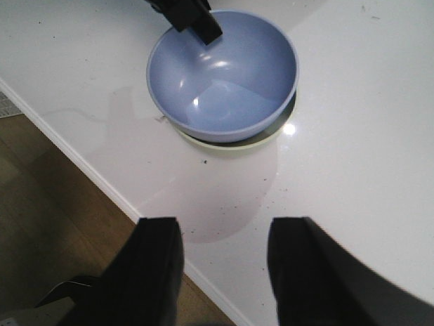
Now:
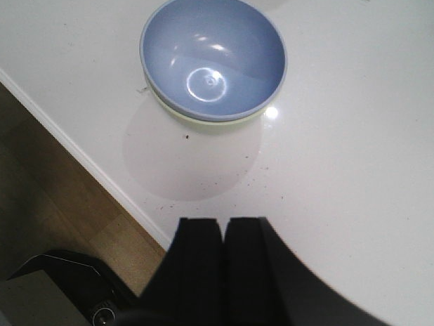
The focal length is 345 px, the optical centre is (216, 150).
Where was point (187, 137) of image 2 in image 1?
[205, 162]
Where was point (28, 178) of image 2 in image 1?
[53, 205]
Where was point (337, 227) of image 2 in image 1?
[361, 247]
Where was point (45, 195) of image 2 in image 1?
[70, 222]
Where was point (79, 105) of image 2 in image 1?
[100, 135]
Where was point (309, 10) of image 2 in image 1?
[319, 31]
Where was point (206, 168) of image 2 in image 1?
[225, 192]
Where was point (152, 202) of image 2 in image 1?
hidden
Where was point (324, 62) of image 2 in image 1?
[337, 81]
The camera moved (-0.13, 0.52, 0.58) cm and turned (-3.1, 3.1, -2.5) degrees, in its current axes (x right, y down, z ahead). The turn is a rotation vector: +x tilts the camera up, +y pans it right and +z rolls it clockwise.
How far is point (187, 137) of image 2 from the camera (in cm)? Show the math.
In image 1: (205, 162)
Lens distortion: small
Without the rotation = (205, 162) rotated by (3.1, -3.1, 2.5) degrees = (186, 142)
Disparity in y = 142 - 137 = 5 px, too small to triangulate
Estimated depth ~ 36.1 cm
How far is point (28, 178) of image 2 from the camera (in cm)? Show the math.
In image 1: (53, 205)
Lens distortion: small
Without the rotation = (53, 205) rotated by (3.1, -3.1, 2.5) degrees = (29, 180)
Disparity in y = 180 - 178 = 2 px, too small to triangulate
Estimated depth ~ 108.6 cm
